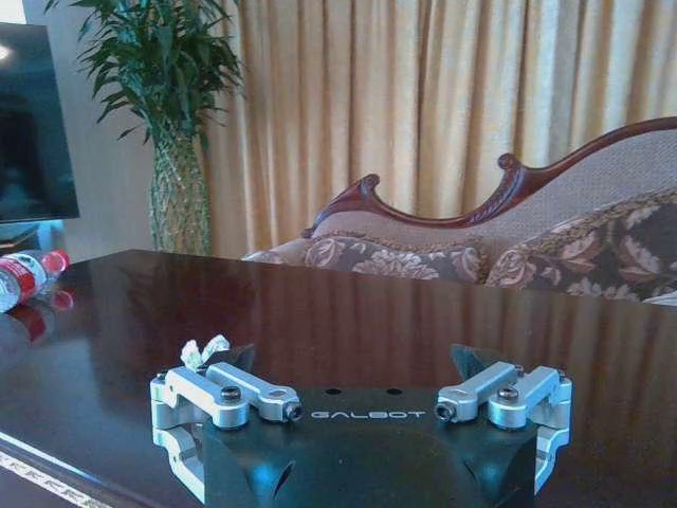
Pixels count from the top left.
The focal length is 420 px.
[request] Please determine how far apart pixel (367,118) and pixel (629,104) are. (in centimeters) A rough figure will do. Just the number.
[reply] 123
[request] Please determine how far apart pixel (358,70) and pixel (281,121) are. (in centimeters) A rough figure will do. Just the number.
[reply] 55
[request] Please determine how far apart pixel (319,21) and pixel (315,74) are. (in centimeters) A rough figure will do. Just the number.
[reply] 28
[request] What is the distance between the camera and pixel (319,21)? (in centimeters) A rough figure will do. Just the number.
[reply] 229
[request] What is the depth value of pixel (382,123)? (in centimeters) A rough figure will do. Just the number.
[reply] 229
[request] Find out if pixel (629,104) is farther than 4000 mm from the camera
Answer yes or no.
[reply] no
